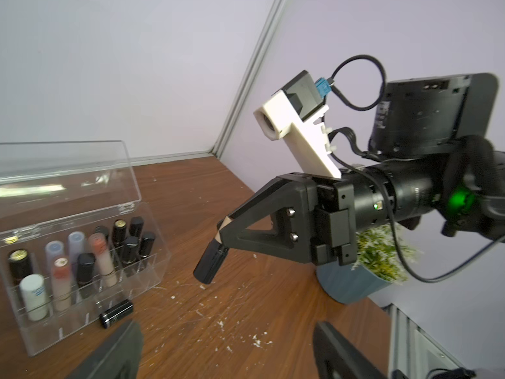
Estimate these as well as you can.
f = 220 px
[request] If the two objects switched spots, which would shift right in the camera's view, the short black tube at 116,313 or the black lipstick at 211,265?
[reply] the short black tube
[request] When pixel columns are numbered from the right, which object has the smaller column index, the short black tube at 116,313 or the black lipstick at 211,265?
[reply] the black lipstick
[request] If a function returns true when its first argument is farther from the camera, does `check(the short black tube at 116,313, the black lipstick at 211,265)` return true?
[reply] yes
